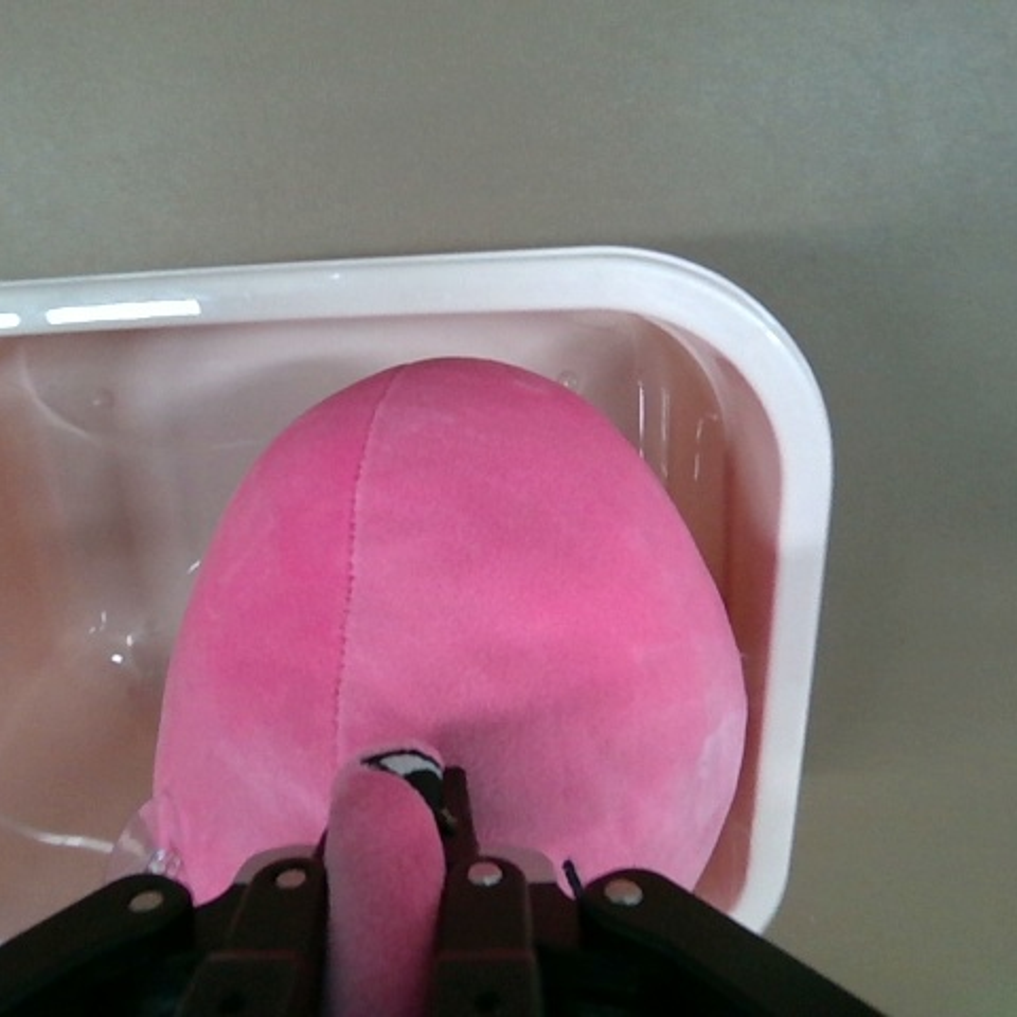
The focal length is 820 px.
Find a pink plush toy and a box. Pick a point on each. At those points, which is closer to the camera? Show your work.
Pink plush toy: at (450, 566), depth ~ 18.3 cm
Box: at (18, 456), depth ~ 35.8 cm
Comparison: 18.3 < 35.8
Answer: pink plush toy
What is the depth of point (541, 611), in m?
0.182
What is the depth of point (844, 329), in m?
0.317
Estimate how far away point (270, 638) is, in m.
0.185
